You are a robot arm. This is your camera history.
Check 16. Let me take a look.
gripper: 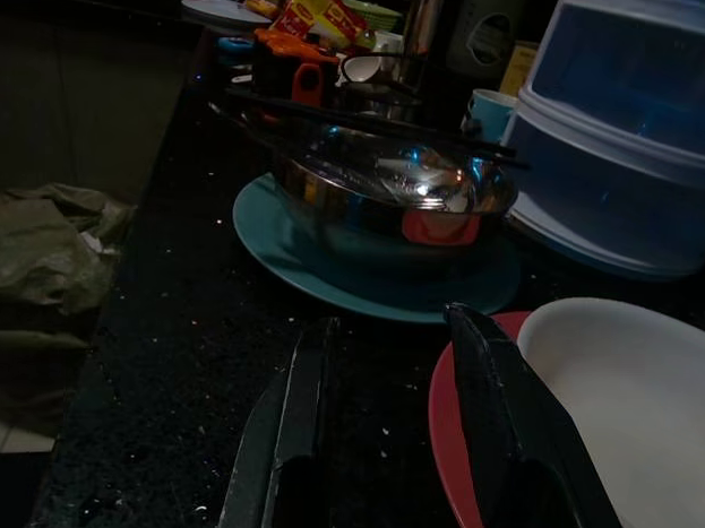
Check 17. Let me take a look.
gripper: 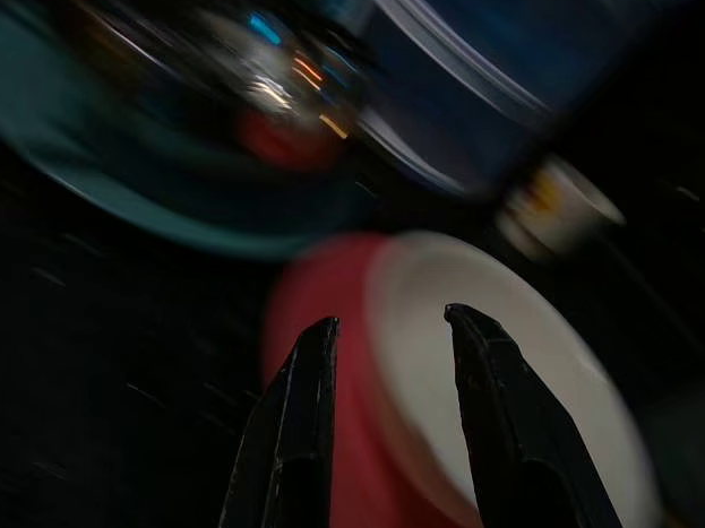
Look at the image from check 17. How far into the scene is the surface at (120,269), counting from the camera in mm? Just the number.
211
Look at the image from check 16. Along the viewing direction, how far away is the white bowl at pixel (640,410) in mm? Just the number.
239
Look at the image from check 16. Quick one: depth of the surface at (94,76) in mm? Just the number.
871
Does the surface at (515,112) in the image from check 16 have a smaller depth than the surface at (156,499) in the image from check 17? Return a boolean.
false
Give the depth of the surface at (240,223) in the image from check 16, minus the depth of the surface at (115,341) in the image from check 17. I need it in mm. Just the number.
123
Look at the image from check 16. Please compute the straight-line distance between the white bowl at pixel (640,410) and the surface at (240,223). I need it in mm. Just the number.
261
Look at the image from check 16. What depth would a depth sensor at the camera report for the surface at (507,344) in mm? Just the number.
86
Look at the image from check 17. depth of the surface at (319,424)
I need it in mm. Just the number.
72
